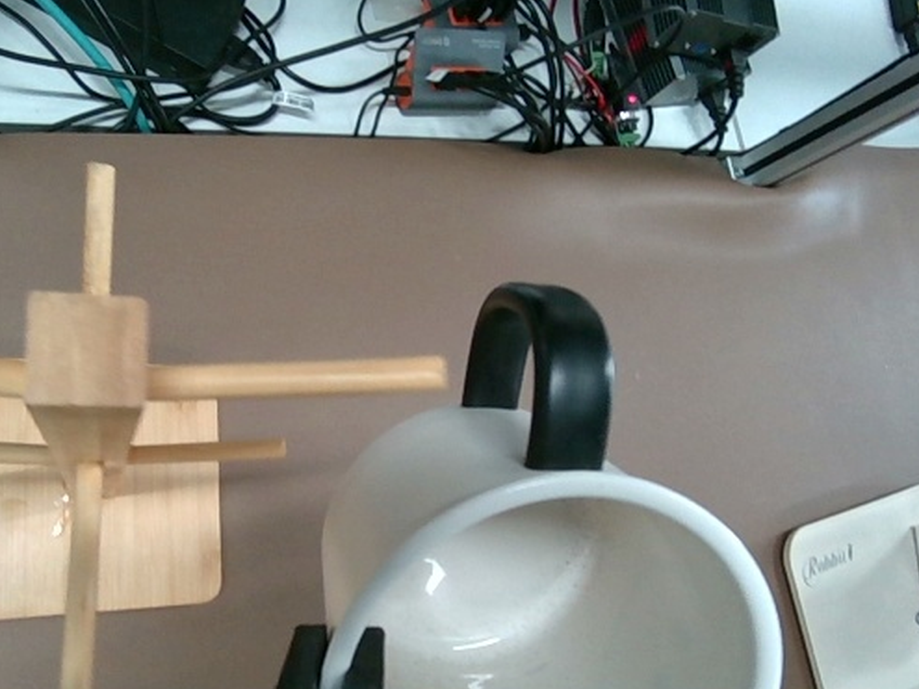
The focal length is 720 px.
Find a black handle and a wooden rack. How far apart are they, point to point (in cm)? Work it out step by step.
Black handle: at (543, 364), depth: about 13.2 cm
Wooden rack: at (88, 364), depth: about 15.6 cm
Offset across the image: about 9.3 cm
Depth offset = 15.6 - 13.2 = 2.4 cm
Distance = sqrt(offset across the image^2 + depth offset^2) = sqrt(9.3^2 + 2.4^2) = 9.6 cm
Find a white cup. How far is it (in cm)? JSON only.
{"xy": [561, 637], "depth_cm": 21.2}
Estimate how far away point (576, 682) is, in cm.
20.0
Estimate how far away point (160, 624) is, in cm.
47.0
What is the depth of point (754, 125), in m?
0.829
